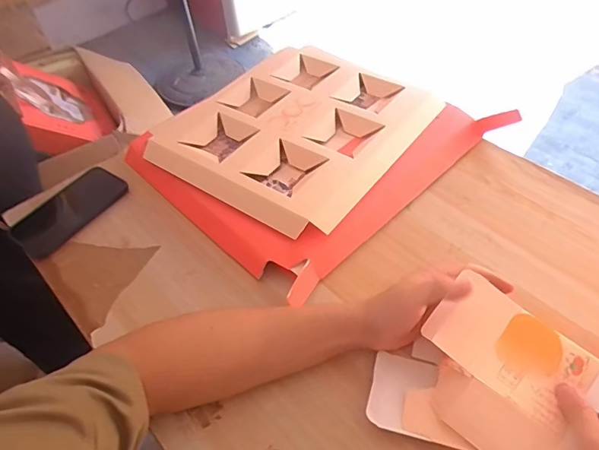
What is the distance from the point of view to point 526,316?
43.0 cm

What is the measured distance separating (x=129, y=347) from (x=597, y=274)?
53.9 cm

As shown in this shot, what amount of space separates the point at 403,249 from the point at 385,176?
0.101m

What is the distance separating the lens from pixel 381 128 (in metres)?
0.637

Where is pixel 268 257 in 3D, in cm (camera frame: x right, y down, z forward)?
(-3.7, 3.9, 54.3)

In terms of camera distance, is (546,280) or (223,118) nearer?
(546,280)

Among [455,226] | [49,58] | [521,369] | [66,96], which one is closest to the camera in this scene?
[521,369]

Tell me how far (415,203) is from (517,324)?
0.230 m

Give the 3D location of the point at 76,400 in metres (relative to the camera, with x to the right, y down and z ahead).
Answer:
(-0.171, 0.135, 0.344)

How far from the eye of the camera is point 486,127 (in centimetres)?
65.5

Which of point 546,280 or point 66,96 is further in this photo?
point 66,96

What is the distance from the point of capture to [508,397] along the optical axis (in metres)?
0.406

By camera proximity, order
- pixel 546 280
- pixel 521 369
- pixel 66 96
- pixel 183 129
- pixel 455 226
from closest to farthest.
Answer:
pixel 521 369 → pixel 546 280 → pixel 455 226 → pixel 183 129 → pixel 66 96

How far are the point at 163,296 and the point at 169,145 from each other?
0.218 metres

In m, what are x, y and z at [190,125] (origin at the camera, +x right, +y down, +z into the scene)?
(-0.163, -0.148, 0.669)

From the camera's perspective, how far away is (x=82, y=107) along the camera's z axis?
1157 millimetres

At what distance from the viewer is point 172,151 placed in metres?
0.630

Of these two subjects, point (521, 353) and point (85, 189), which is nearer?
point (521, 353)

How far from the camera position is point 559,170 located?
1610 millimetres

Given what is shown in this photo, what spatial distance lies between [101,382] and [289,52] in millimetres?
612

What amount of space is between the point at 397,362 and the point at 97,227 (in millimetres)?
426

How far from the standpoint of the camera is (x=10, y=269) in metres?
0.729

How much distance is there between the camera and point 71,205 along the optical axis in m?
0.690
